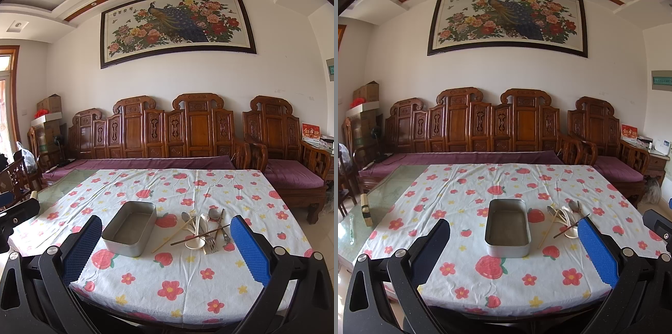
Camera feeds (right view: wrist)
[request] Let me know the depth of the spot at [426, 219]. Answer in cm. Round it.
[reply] The camera is 50 cm from the spot at [426, 219].
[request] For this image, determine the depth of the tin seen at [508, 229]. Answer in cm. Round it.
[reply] Its depth is about 48 cm.
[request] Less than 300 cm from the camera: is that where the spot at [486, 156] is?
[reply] Yep.
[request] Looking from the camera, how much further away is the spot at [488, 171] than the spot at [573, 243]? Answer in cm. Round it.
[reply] 47 cm.
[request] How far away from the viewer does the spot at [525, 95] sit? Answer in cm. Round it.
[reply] Estimated at 148 cm.
